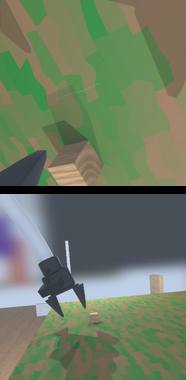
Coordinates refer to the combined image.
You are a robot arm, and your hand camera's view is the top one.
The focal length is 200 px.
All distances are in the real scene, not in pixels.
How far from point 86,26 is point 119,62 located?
3.1cm

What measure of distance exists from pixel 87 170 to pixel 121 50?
0.092 meters

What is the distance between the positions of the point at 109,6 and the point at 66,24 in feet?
0.101

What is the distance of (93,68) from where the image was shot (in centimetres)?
13.5

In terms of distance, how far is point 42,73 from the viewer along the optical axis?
153 mm

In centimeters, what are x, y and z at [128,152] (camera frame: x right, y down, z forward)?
(2.8, 4.6, 15.3)

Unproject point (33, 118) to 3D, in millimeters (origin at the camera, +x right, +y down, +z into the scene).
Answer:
(-52, 22, 178)

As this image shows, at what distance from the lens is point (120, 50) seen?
4.81 inches

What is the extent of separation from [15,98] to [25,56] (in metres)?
0.043

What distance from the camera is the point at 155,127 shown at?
0.443ft

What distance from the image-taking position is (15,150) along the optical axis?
20.8 centimetres

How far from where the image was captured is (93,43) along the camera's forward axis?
0.127 metres

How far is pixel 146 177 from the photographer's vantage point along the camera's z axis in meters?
0.157

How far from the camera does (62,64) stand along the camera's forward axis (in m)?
0.143

